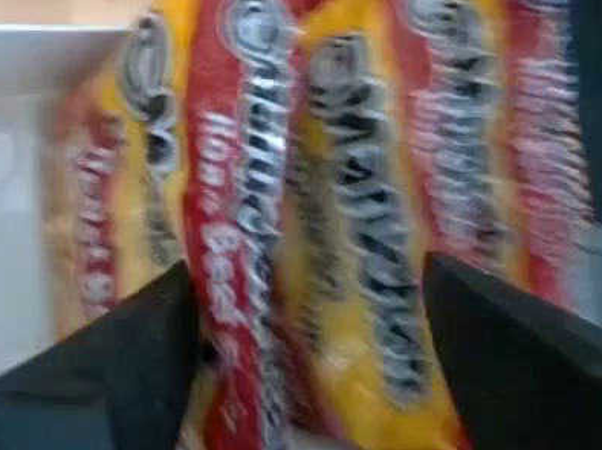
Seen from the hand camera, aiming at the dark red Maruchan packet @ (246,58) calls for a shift up.
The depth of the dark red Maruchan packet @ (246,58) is 4 inches.
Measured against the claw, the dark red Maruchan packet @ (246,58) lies left.
